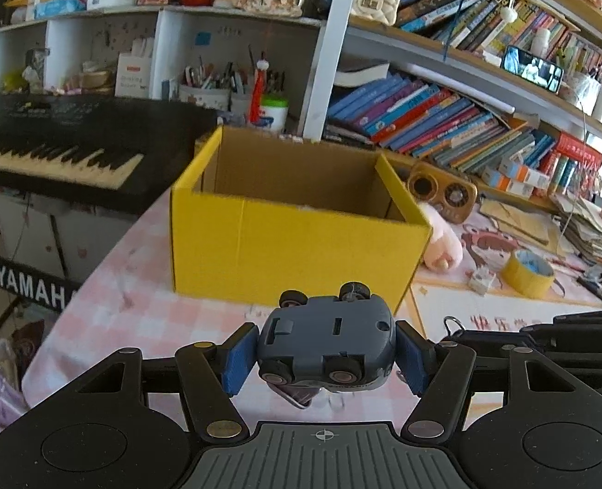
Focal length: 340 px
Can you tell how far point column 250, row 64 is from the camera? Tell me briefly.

Somewhere near 84.8 cm.

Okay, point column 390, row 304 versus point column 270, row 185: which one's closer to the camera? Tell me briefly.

Point column 390, row 304 sits closer.

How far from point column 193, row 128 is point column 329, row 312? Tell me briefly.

I get 62.3 cm.

